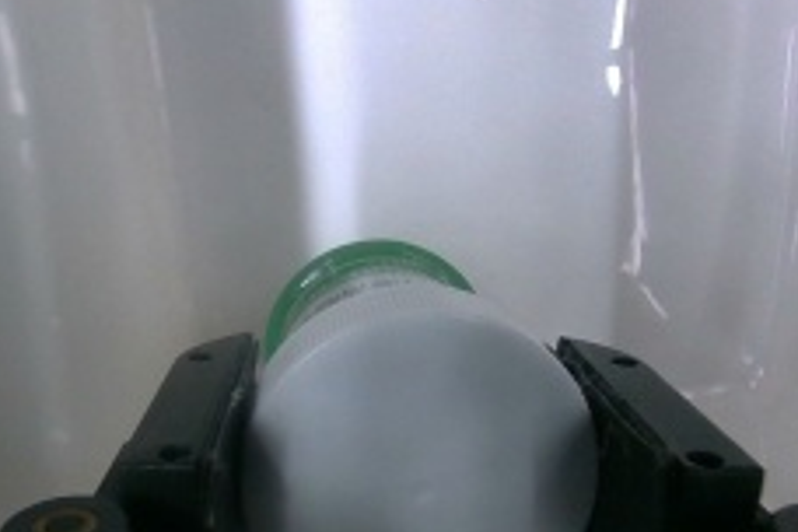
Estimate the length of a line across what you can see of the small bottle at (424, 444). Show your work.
Actual span ≈ 4.0 cm
Endpoints: (252, 411), (592, 477)
Apparent span = √((592 − 252)² + (477 − 411)²) = 346 px
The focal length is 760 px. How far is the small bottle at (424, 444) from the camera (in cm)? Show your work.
Distance = focal length × actual span ÷ apparent span = 760 × 4.0 ÷ 346 = 8.8 cm
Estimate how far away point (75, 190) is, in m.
0.180
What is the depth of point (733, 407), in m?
0.201
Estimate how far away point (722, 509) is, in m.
0.075
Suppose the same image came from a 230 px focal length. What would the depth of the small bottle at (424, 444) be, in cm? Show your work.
Distance = focal length × actual span ÷ apparent span = 230 × 4.0 ÷ 346 = 2.7 cm
